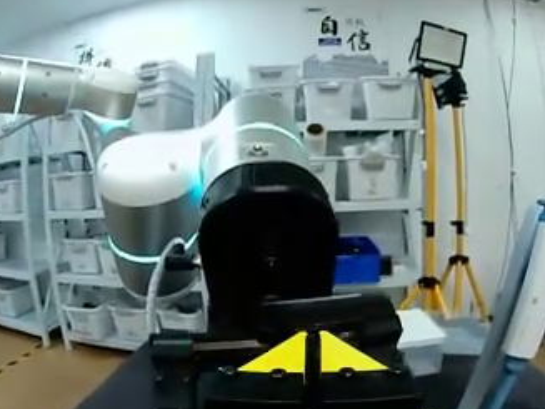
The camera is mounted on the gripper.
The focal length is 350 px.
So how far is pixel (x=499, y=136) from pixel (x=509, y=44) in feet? It's about 2.6 ft.
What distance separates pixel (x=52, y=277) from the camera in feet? Approximately 6.7 ft.
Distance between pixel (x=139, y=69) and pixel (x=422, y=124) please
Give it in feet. 5.4 ft
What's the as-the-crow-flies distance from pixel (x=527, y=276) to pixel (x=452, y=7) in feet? Around 8.9 ft.
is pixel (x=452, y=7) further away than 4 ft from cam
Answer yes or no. Yes.
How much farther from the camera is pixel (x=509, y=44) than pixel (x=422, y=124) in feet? 1.3 ft behind.
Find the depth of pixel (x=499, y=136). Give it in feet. I'd estimate 7.0 ft.
